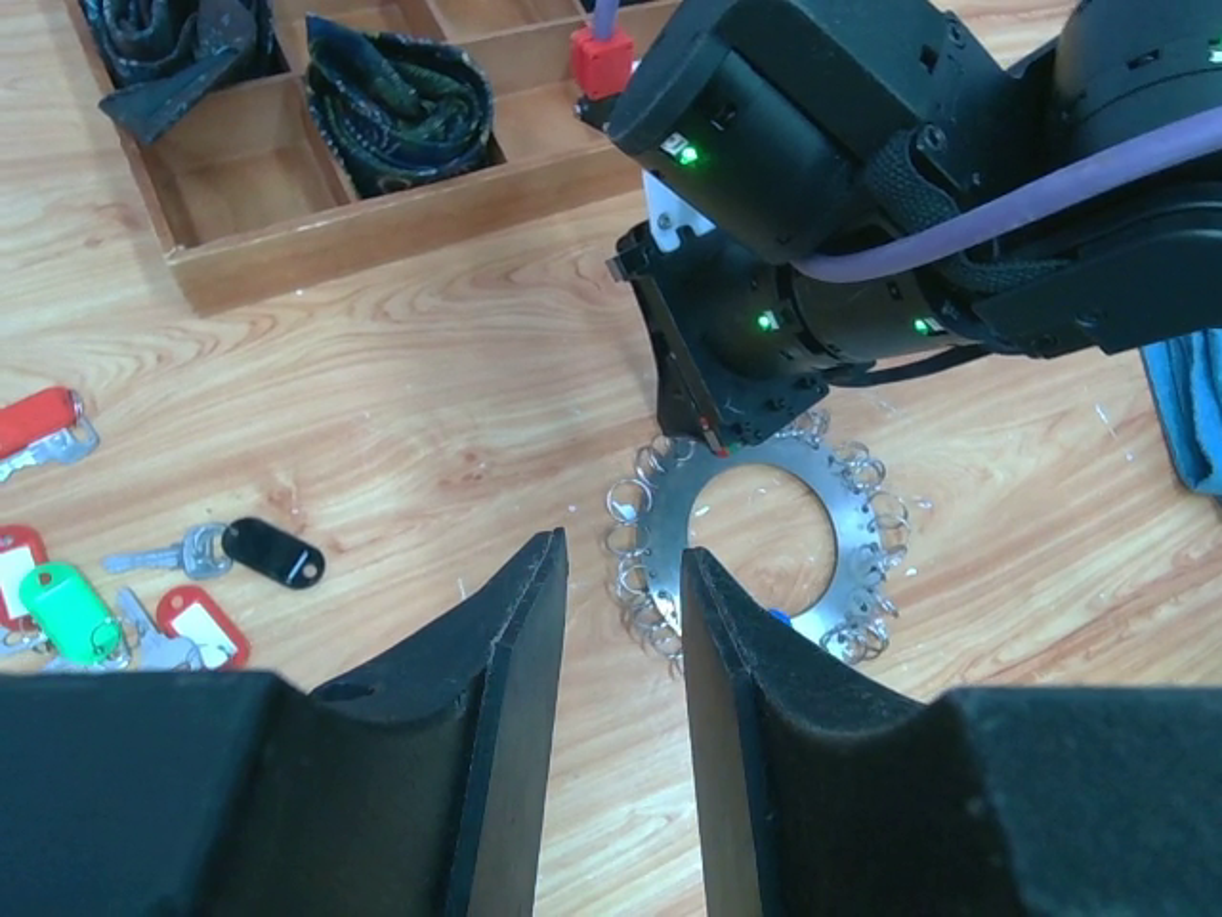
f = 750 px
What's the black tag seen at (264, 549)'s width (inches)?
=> Roughly 0.8 in
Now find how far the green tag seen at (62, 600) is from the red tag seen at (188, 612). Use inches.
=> Roughly 2.0 in
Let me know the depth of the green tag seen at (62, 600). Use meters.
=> Roughly 0.318 m
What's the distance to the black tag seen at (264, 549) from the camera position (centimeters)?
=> Roughly 34.4 cm
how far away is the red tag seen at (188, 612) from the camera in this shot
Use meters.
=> Roughly 0.332 m
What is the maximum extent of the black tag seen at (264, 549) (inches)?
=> Roughly 1.9 in
